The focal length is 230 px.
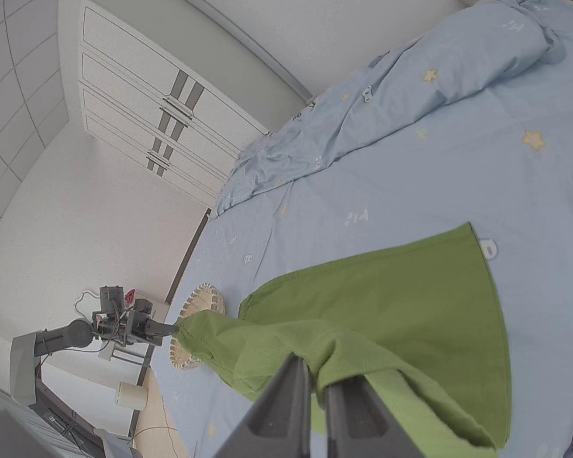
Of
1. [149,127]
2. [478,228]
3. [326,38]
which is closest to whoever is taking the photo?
[478,228]

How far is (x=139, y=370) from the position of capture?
9.297ft

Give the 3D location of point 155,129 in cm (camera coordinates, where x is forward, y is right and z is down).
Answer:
(162.9, -106.6, -79.5)

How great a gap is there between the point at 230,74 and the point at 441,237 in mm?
1471

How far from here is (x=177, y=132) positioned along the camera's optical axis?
62.84 inches

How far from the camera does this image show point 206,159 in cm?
180.8

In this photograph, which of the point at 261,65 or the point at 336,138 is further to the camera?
the point at 261,65

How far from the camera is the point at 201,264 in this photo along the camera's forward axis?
1.108m

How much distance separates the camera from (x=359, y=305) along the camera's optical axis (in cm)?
31.5

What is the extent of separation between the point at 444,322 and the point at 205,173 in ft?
6.906

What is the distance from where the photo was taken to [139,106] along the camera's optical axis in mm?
1423

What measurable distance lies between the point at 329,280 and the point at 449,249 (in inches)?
8.15

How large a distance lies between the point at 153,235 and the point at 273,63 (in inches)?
115.93

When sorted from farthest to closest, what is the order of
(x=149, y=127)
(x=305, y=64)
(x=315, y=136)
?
(x=149, y=127) → (x=305, y=64) → (x=315, y=136)

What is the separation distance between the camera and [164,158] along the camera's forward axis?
198.3cm

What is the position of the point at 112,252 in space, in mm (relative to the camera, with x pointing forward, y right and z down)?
(2857, -2538, 324)

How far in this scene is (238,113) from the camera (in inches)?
50.77

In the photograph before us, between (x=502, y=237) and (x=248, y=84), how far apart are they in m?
1.522

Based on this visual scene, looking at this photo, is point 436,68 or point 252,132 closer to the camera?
point 436,68

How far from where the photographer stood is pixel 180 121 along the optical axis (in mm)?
1474

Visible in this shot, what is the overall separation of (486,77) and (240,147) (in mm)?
1486

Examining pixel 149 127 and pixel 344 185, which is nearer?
pixel 344 185

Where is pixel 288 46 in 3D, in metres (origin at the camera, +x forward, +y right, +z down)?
(1.267, -0.017, -1.214)
